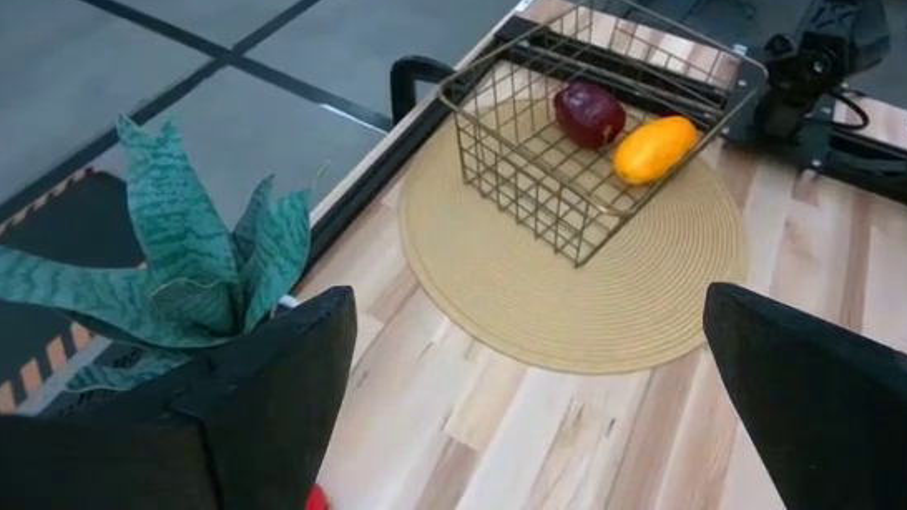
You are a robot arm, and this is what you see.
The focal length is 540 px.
What distance separates the basket from the camera?
Options: 72.7 cm | 103.9 cm
Answer: 72.7 cm
What does the dark red apple at (588, 112) measure across?
Options: 8.2 cm | 4.3 cm
Answer: 8.2 cm
How far is the dark red apple at (588, 112) from me, looking through this camera?
Options: 6.2 cm | 13.2 cm | 28.2 cm | 60.3 cm
Answer: 60.3 cm
